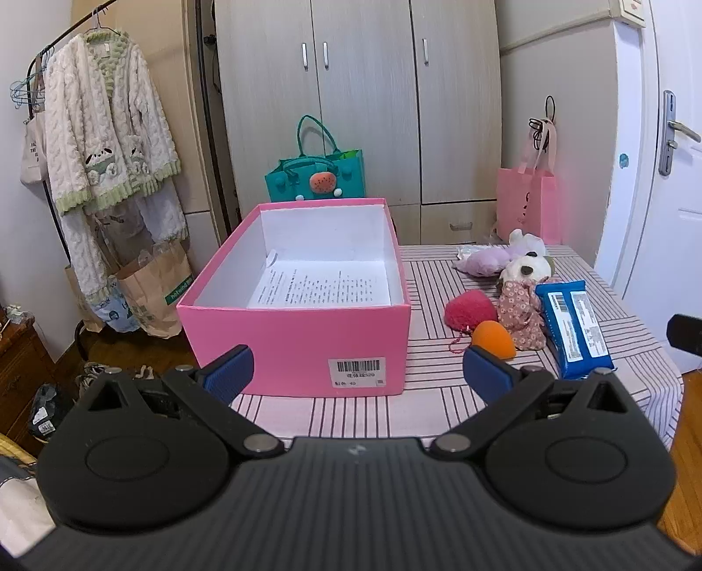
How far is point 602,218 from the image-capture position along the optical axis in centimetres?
62.4

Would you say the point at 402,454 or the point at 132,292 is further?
the point at 132,292

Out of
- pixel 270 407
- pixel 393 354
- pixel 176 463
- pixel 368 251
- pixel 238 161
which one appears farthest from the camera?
pixel 238 161

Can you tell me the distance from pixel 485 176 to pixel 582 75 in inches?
25.92

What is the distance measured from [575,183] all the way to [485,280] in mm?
538

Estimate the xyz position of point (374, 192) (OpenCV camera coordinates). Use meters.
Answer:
(0.076, -0.297, 1.222)

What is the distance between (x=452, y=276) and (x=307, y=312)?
12.19 inches

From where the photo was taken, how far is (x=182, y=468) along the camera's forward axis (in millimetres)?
47

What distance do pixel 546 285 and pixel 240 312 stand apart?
0.34 meters

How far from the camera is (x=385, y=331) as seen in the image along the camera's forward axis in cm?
26.2

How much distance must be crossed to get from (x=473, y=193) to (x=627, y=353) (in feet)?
3.44

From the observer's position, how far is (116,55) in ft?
2.40

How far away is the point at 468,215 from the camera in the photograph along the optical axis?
4.260 ft

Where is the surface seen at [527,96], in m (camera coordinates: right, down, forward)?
(0.613, -0.614, 0.919)

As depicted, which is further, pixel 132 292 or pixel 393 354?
pixel 132 292

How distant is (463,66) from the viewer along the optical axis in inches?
39.39

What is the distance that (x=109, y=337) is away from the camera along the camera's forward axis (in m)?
1.34

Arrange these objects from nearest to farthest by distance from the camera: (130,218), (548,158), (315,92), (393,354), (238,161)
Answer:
(393,354) → (548,158) → (315,92) → (238,161) → (130,218)

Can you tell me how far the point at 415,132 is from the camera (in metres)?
1.12

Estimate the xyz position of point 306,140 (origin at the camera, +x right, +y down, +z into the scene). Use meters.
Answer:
(-0.172, -0.469, 1.106)

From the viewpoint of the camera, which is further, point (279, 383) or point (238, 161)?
point (238, 161)

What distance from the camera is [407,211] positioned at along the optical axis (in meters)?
1.27

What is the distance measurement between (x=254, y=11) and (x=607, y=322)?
1318 mm
